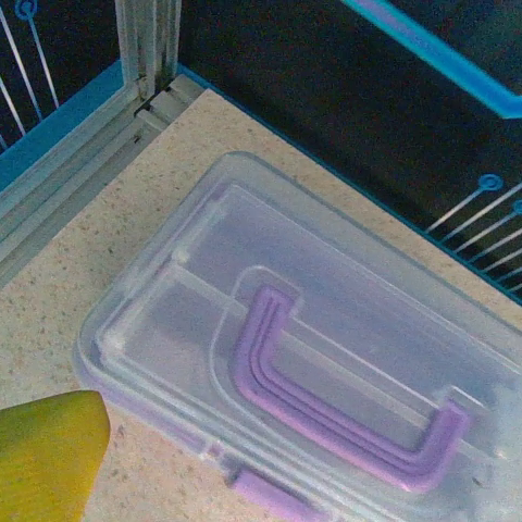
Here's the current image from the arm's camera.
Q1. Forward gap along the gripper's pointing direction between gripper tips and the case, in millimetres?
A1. 114

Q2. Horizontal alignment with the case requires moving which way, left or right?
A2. left

